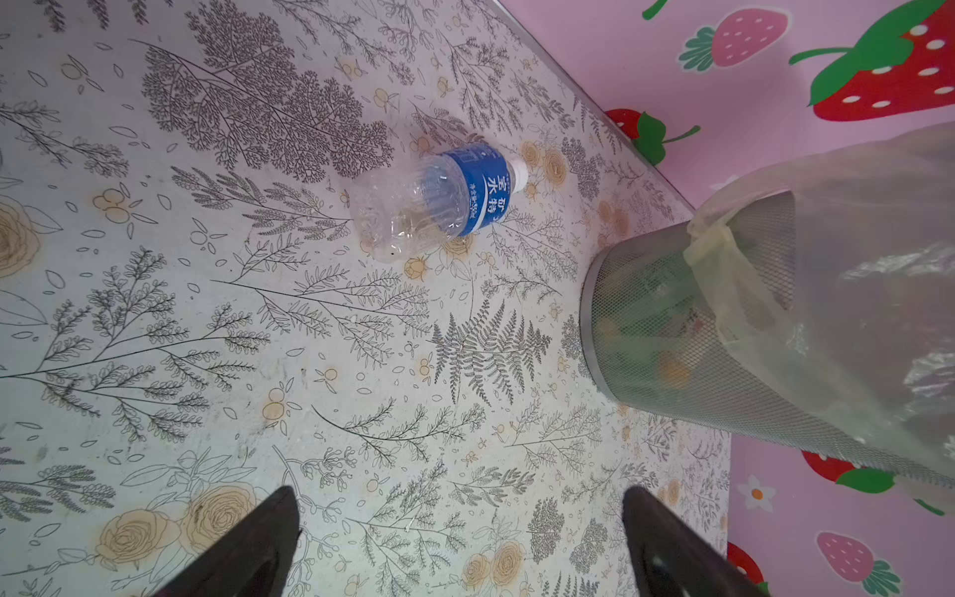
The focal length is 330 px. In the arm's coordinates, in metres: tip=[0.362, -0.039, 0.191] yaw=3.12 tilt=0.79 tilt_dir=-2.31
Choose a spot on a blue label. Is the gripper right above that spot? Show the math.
Blue label: pixel (482, 162)
Going straight down, the gripper lands at: (321, 412)
Gap right in the picture: about 0.097 m
Gap up in the picture: about 0.177 m
Picture right, in the arm's axes = (cos(yaw), sin(yaw)) = (cos(3.12), sin(3.12)) = (-1.000, 0.022)
Picture up, in the arm's axes = (-sin(yaw), cos(yaw)) = (-0.022, -1.000)
Move = gap right * picture right + gap up * picture up = 0.097 * (-1.000, 0.022) + 0.177 * (-0.022, -1.000) = (-0.101, -0.175) m
Target = tip + move = (0.362, -0.039) + (-0.101, -0.175) = (0.261, -0.214) m
Distance to move = sqrt((-0.101)^2 + (-0.175)^2) = 0.202 m
Lined up (within 0.02 m)? 0.202 >= 0.02, so no
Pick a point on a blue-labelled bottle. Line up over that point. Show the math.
Blue-labelled bottle: pixel (449, 202)
Going straight down, the gripper lands at: (321, 412)
Gap right in the picture: about 0.071 m
Gap up in the picture: about 0.143 m
Picture right, in the arm's axes = (cos(yaw), sin(yaw)) = (cos(3.12), sin(3.12)) = (-1.000, 0.022)
Picture up, in the arm's axes = (-sin(yaw), cos(yaw)) = (-0.022, -1.000)
Move = gap right * picture right + gap up * picture up = 0.071 * (-1.000, 0.022) + 0.143 * (-0.022, -1.000) = (-0.074, -0.141) m
Target = tip + move = (0.362, -0.039) + (-0.074, -0.141) = (0.288, -0.180) m
Distance to move = sqrt((-0.074)^2 + (-0.141)^2) = 0.159 m
Already lined up (within 0.02 m)? 0.159 >= 0.02, so no
